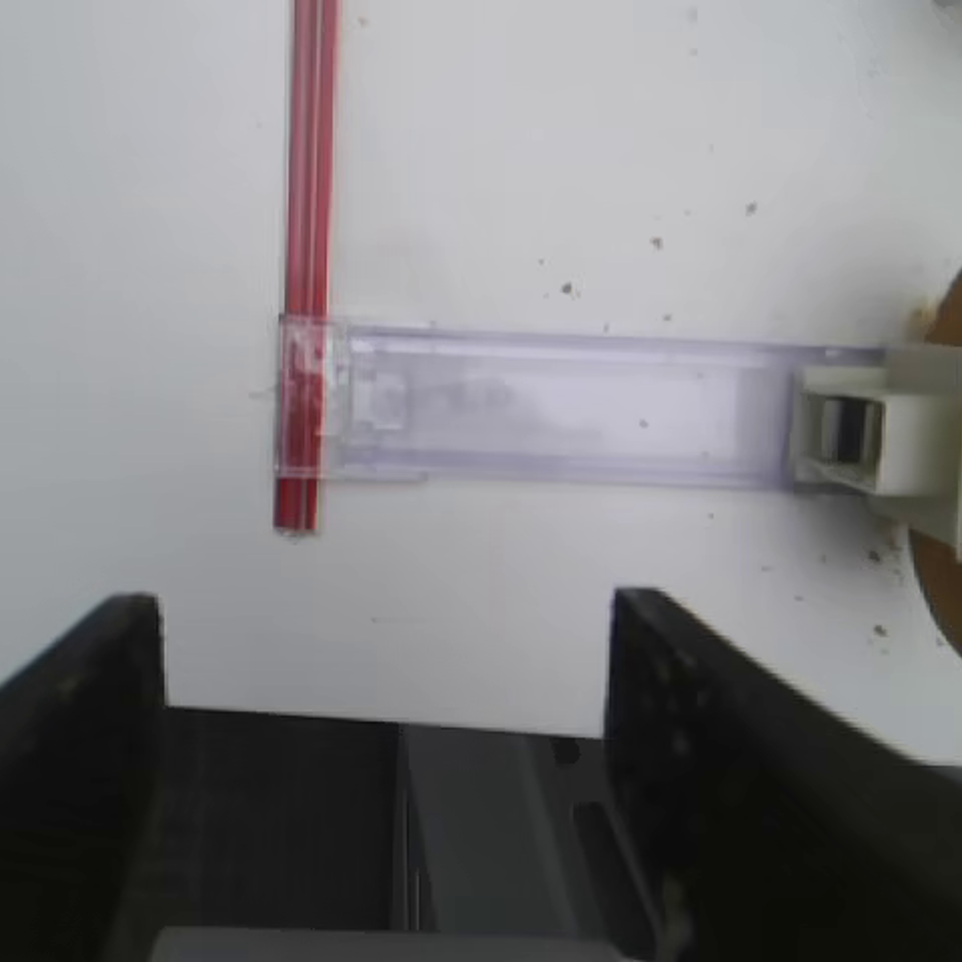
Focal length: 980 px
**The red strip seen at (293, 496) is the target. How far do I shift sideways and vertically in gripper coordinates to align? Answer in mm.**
left: 21 millimeters, down: 32 millimeters

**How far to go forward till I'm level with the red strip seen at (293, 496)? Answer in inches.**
~4.6 inches

